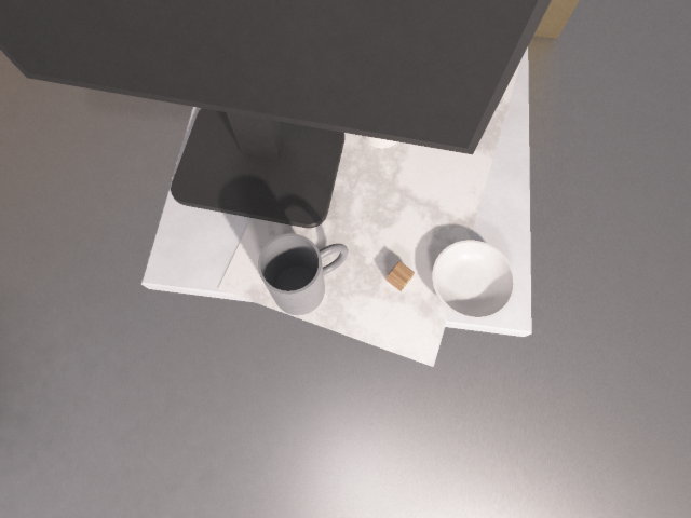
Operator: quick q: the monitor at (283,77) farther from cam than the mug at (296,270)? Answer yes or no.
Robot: no
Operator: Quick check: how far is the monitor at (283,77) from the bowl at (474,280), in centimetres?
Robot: 33.6 cm
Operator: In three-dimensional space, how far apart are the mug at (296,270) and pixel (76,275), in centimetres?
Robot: 109.2 cm
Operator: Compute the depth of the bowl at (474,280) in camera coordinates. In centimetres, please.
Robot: 56.9 cm
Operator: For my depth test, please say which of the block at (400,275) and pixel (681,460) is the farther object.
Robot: pixel (681,460)
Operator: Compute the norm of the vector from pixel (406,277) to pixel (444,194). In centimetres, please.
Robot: 14.5 cm
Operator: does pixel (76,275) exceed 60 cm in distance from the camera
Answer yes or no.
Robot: yes
